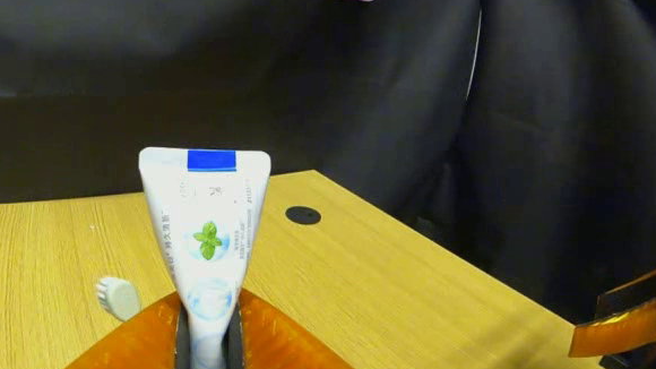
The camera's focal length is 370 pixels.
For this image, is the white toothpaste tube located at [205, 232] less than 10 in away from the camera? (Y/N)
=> Y
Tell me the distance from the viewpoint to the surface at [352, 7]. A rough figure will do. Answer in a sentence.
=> The range from the camera to the surface at [352, 7] is 21 in.
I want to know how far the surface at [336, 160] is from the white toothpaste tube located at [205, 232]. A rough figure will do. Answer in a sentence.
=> The distance separating the surface at [336, 160] and the white toothpaste tube located at [205, 232] is roughly 24 in.
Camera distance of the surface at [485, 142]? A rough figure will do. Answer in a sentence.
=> In this image, the depth of the surface at [485, 142] is roughly 31 in.
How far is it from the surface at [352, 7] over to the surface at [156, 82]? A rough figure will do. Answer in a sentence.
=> The actual distance between the surface at [352, 7] and the surface at [156, 82] is close to 14 in.
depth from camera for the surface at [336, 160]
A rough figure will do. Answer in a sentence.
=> The camera is separated from the surface at [336, 160] by 28 in.
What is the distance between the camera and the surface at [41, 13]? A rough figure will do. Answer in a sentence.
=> The surface at [41, 13] has a depth from the camera of 10 in.
